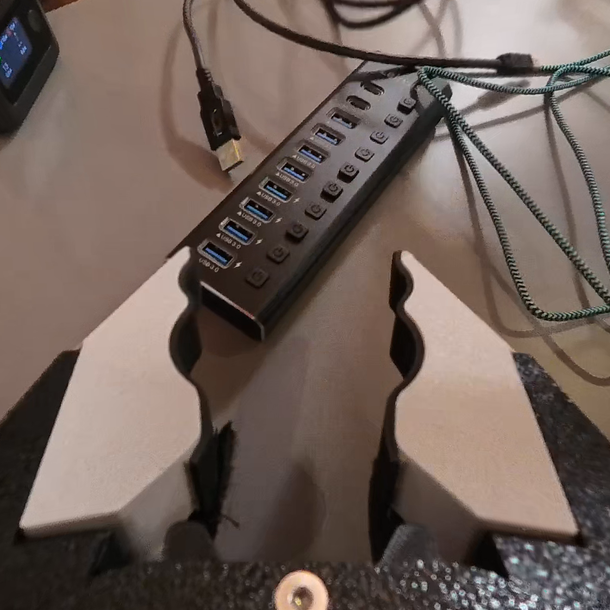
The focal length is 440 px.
Prompt: camera to the point at column 108, row 417 distance pls
Response: about 7.6 cm

Prompt: camera to the point at column 10, row 14 distance pls
Response: about 20.6 cm

Prompt: camera to the long black USB hub seen at column 317, row 192 distance pls
Response: about 19.2 cm

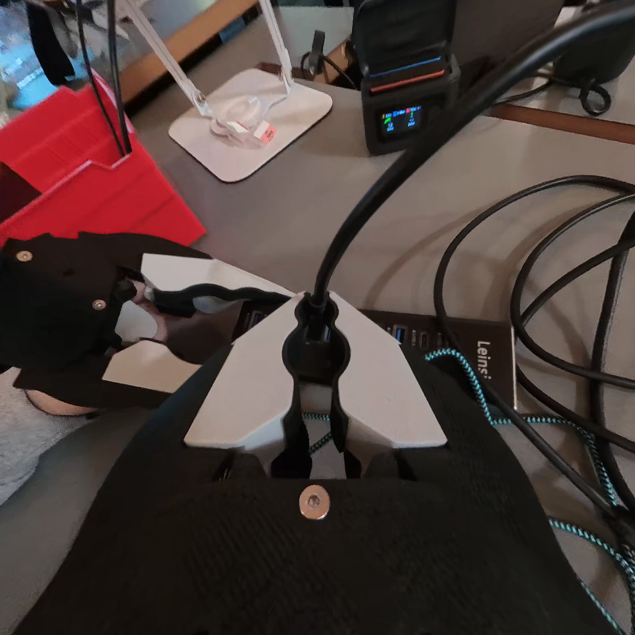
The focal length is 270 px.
Prompt: camera to the point at column 400, row 348 distance pls
Response: about 9.4 cm

Prompt: camera to the point at column 462, row 39 distance pls
Response: about 29.2 cm

Prompt: camera to the point at column 197, row 359 distance pls
Response: about 21.7 cm

